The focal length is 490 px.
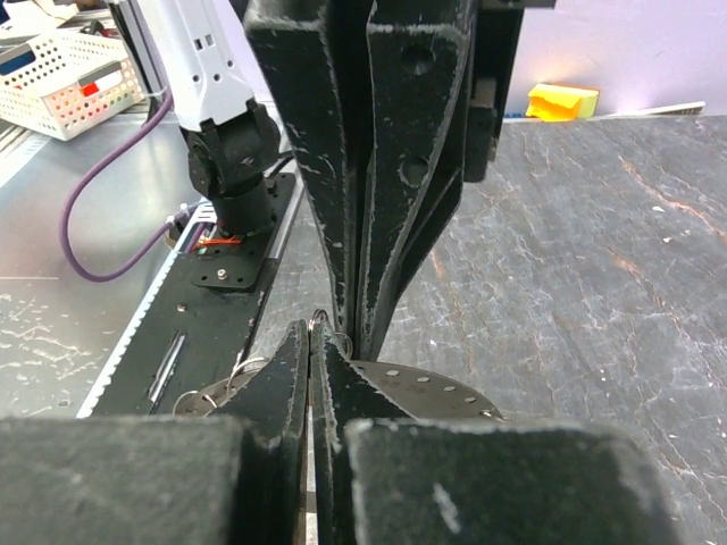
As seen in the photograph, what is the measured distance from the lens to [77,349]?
44.7 cm

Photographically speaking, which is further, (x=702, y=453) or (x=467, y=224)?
(x=467, y=224)

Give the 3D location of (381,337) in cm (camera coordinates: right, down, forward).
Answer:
(0.6, 2.3, 17.5)

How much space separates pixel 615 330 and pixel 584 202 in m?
0.17

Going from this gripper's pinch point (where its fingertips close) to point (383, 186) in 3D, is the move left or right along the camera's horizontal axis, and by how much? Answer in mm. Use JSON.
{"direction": "right", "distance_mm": 22}

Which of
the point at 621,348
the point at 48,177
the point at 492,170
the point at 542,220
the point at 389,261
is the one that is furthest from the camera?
the point at 48,177

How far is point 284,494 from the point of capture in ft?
0.17

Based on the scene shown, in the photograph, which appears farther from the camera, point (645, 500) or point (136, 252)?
point (136, 252)

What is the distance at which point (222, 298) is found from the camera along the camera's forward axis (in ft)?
1.58

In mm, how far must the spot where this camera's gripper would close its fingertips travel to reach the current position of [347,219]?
35

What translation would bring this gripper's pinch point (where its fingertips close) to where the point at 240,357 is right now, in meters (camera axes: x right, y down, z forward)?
(-0.095, 0.059, 0.283)

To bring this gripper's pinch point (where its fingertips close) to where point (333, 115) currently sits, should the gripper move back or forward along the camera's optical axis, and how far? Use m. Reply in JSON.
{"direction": "back", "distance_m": 0.020}

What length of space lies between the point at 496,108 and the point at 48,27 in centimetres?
129.6

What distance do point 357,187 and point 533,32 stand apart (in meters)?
0.64

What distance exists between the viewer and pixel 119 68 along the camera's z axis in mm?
783

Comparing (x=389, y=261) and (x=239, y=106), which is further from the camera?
(x=239, y=106)

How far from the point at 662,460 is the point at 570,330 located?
11.5cm

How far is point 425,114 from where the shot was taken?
4.83 inches

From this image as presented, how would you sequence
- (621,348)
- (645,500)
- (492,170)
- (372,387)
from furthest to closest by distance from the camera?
(492,170)
(621,348)
(372,387)
(645,500)

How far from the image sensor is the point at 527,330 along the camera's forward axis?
17.05 inches

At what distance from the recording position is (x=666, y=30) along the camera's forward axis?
0.65 m

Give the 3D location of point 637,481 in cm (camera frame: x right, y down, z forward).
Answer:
(1.7, 1.3, 3.3)

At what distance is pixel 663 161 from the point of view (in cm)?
58.5

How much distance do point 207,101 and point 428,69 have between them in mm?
348

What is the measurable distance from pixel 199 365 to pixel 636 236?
43.4cm

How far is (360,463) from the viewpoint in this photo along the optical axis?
0.03 metres

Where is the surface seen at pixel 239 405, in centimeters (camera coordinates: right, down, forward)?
(-2.1, 2.3, 8.2)
